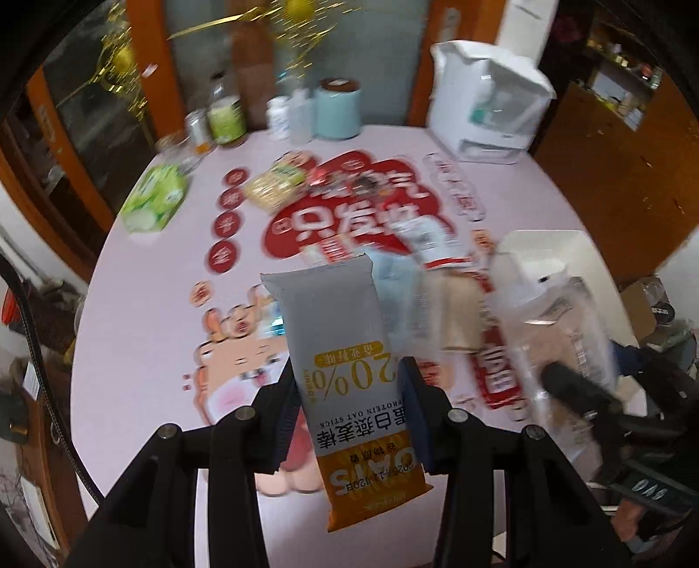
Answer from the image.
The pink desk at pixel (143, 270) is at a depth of 14 in.
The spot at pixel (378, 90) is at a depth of 22 in.
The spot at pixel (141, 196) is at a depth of 14 in.
